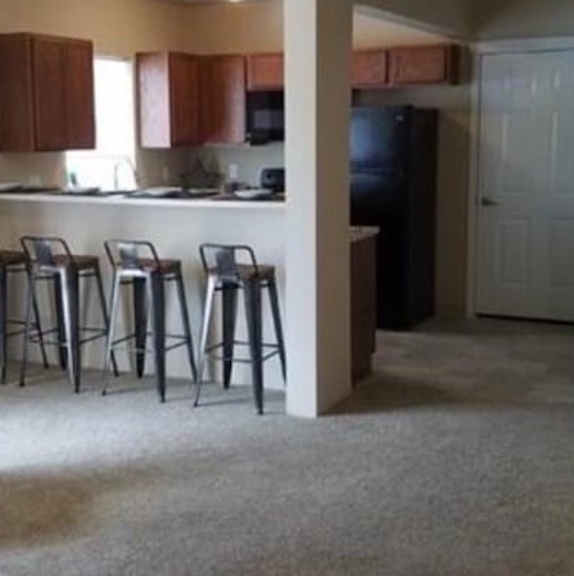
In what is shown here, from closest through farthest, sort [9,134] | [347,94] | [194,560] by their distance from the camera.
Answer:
1. [194,560]
2. [347,94]
3. [9,134]

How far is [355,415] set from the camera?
187 inches

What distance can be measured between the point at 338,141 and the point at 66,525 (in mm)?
2374

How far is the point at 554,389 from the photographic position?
524 centimetres

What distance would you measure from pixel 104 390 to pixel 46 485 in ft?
4.40

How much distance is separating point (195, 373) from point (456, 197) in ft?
9.81

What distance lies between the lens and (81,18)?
644 cm

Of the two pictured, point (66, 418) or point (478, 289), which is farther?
point (478, 289)

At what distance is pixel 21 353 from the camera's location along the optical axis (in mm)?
5784

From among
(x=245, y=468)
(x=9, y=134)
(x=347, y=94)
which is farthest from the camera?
(x=9, y=134)

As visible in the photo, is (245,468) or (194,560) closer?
(194,560)

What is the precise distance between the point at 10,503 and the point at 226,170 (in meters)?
4.61

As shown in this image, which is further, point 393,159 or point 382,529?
point 393,159

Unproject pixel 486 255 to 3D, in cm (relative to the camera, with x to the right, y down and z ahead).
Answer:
(155, -25, 718)

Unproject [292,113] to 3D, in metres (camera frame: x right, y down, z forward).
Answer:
(0.03, -0.87, 4.54)

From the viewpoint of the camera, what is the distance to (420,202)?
22.5ft

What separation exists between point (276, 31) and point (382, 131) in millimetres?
1490

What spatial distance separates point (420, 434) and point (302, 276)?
966 millimetres

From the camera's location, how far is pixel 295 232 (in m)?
4.65

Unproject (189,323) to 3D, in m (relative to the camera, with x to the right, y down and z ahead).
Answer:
(-0.56, 0.20, 5.31)

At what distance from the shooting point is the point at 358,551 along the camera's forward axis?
3261mm

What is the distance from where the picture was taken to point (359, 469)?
4.01 meters

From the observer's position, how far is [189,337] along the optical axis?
5265 mm
